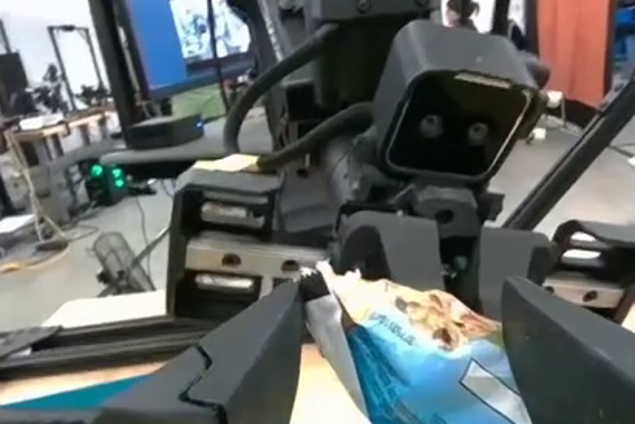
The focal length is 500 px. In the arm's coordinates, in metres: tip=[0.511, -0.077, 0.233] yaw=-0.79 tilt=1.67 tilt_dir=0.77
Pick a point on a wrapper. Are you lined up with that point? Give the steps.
Wrapper: pixel (414, 350)
Spot straight below the gripper: (404, 350)
Error right in the picture ≈ 0.003 m
Error up in the picture ≈ 0.000 m
Picture right, in the arm's axes = (cos(yaw), sin(yaw)) = (cos(-0.79), sin(-0.79)) = (0.704, -0.710)
Picture up, in the arm's axes = (-sin(yaw), cos(yaw)) = (0.710, 0.704)
Move = error right × picture right + error up × picture up = 0.003 × (0.704, -0.710) + 0.000 × (0.710, 0.704) = (0.002, -0.002) m
New position = tip + move = (0.511, -0.077) + (0.002, -0.002) = (0.513, -0.079) m
Length of the move = √(0.002² + (-0.002)²) = 0.003 m
Lined up (within 0.02 m)? 0.003 < 0.02, so yes
